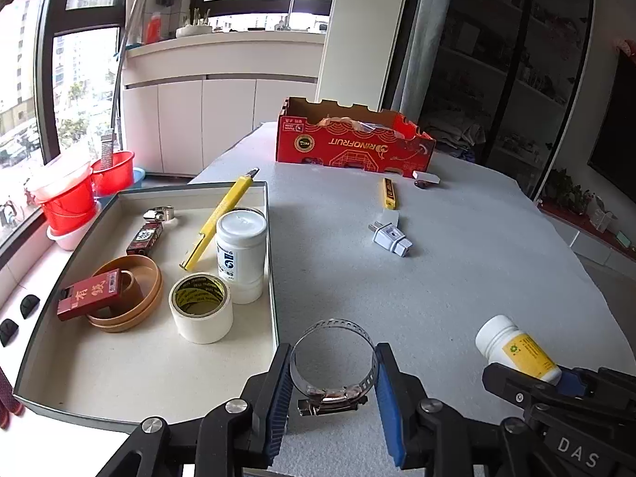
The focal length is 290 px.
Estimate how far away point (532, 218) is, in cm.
53.1
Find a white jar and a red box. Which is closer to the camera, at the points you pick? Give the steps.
White jar: at (241, 253), depth ≈ 19.6 cm
Red box: at (91, 293), depth ≈ 17.2 cm
Comparison: 17.2 < 19.6
Closer: red box
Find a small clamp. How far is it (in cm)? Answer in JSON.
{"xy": [159, 215], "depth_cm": 27.6}
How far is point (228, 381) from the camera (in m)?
0.181
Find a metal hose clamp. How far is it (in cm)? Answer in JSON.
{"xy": [333, 365], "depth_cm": 21.0}
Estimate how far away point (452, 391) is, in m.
0.207
